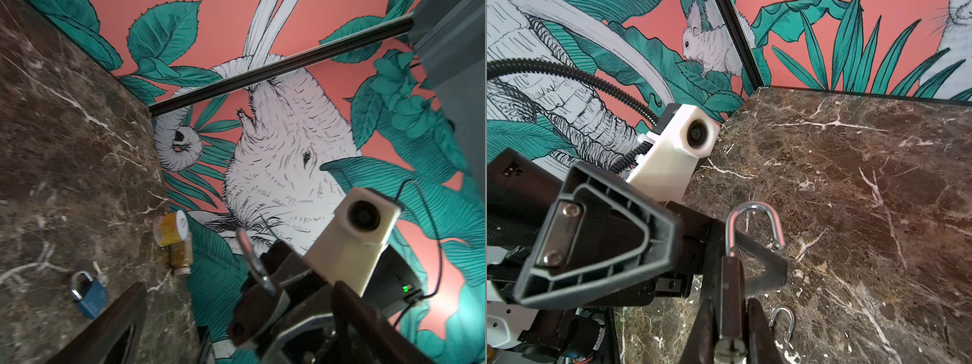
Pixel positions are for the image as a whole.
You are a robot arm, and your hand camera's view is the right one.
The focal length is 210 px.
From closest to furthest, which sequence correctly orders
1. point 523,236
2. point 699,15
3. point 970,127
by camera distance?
1. point 523,236
2. point 970,127
3. point 699,15

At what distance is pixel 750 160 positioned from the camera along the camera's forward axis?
544 millimetres

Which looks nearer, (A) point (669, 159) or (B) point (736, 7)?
(A) point (669, 159)

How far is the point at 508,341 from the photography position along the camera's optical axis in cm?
30.3

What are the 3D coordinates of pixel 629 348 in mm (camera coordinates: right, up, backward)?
(-187, -291, -390)

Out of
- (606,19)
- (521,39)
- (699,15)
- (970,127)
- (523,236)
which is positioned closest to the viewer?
(523,236)

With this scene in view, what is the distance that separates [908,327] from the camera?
0.776ft

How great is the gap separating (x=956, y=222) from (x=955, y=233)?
1.7cm

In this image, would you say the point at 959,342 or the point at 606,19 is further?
the point at 606,19

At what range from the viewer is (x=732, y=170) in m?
0.557

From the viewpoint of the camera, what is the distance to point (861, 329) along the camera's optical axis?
25.4cm

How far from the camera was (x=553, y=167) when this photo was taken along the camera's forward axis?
55.7 centimetres

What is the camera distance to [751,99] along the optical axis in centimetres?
73.1

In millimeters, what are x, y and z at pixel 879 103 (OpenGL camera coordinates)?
(309, 152, -449)

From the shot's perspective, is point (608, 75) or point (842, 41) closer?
point (842, 41)

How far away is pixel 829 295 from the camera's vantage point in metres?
0.290

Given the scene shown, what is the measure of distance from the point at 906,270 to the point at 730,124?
21.89 inches

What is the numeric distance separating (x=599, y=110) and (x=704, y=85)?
31.6cm

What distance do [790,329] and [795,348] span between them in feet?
0.066

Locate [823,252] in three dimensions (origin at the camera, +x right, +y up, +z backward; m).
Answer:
(0.143, -0.101, -0.327)

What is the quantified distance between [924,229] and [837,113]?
0.289m

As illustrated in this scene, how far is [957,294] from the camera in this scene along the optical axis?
234 millimetres

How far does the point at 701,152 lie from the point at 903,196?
1.042 feet
